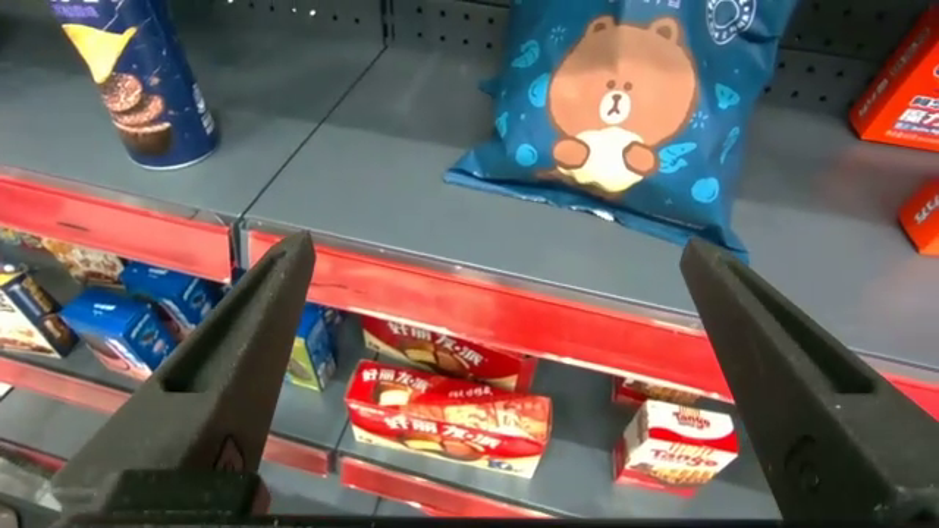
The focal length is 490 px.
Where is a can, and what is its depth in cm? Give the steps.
Pixel: (140, 74)
Opposite edges: (100, 93), (182, 49)
Size in the image = sqrt((182 - 100)**2 + (93 - 49)**2) = 93 px
Real size ~ 5.8 cm
Depth = focal length * real size / size in the image = 490 * 5.8 / 93 = 30.6 cm
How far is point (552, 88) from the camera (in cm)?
31.8
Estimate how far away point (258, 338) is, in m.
0.090
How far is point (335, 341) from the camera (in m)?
0.703
